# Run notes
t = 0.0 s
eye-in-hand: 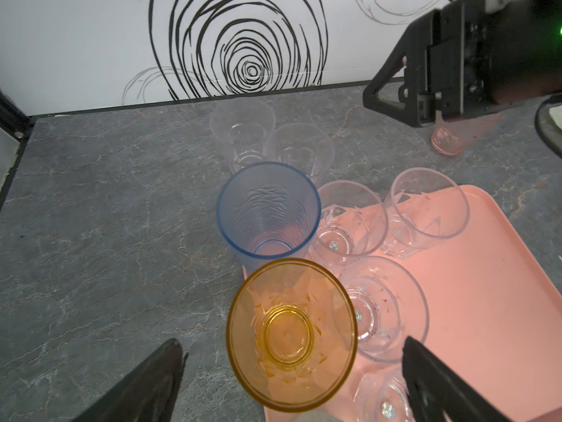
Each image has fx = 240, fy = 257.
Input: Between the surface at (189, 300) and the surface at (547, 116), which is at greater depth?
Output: Probably the surface at (547, 116).
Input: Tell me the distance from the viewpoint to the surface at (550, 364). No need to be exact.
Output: About 25 centimeters from the camera.
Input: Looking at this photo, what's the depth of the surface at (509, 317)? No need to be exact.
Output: 28 centimeters, roughly.
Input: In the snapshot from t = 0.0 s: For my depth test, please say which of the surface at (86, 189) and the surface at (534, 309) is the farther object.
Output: The surface at (86, 189) is more distant.
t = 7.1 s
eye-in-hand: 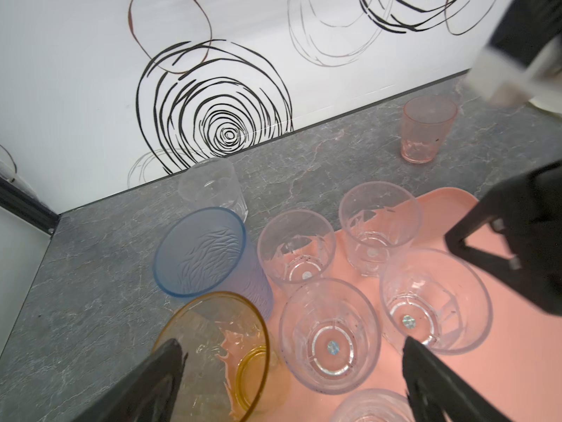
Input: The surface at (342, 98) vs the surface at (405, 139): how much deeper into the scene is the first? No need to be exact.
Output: Around 16 centimeters deeper.
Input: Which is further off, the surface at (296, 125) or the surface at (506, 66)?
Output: The surface at (296, 125) is further.
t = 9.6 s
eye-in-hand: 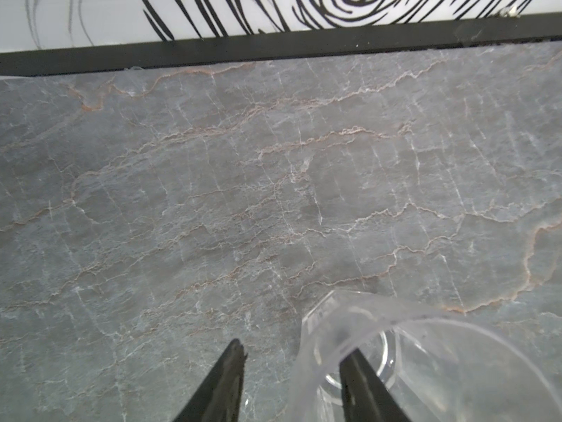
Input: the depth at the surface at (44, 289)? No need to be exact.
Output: Depth: 16 centimeters.
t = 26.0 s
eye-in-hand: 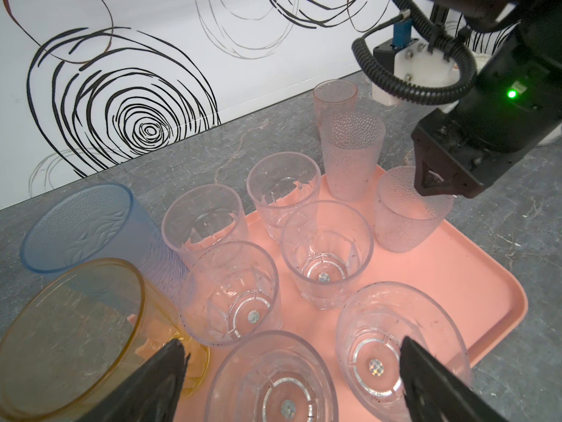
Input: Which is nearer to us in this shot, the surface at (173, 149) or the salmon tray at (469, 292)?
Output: The salmon tray at (469, 292) is closest.
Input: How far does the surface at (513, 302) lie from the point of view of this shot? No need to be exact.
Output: Looks like 23 centimeters.
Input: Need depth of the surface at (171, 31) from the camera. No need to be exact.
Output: Looks like 44 centimeters.
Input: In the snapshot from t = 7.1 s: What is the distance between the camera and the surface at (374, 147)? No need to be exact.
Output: Somewhere near 44 centimeters.
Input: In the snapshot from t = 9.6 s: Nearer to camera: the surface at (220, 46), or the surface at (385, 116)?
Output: The surface at (385, 116), I think.
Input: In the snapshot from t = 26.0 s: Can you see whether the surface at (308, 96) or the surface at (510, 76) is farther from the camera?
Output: That would be the surface at (308, 96).
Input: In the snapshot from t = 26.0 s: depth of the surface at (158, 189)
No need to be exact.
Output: Roughly 43 centimeters from the viewpoint.
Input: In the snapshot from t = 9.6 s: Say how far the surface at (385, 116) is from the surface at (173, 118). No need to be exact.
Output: 15 centimeters or so.
